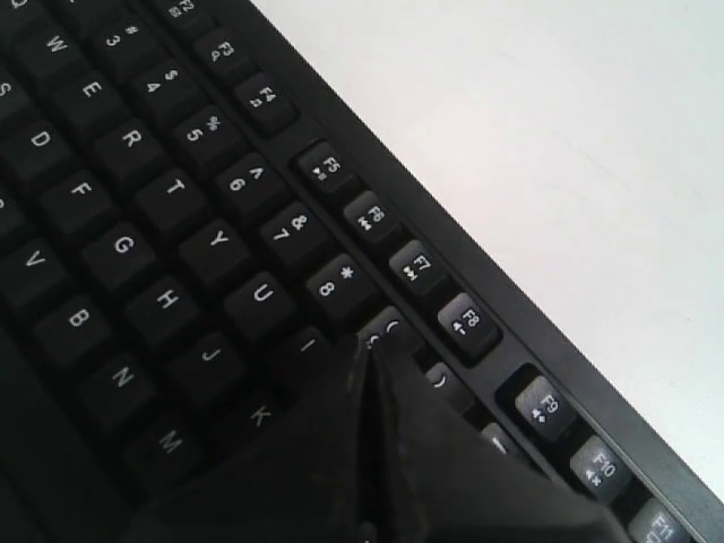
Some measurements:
Q1. Quick check: fingertips to the keyboard at column 207, row 221, along the approach axis, how far?
A1. 4.4 cm.

Q2. I'm trying to aim at the keyboard at column 207, row 221 — tell me the sideways and up/down shift.
A2. Left 4.3 cm and up 2.8 cm.

